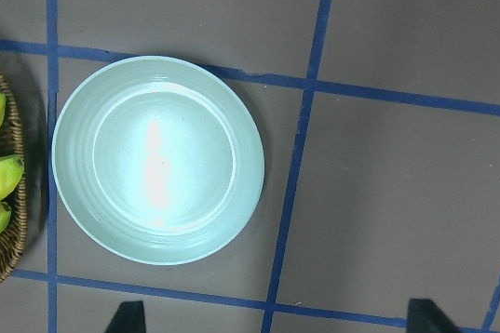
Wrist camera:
<question>left or right of the jaws: the plate located at <158, 151></question>
<answer>left</answer>
<question>How much farther forward along the gripper's pointing direction is the plate located at <158, 151> than the fingertips, in m? Number only.</question>
<answer>0.268</answer>
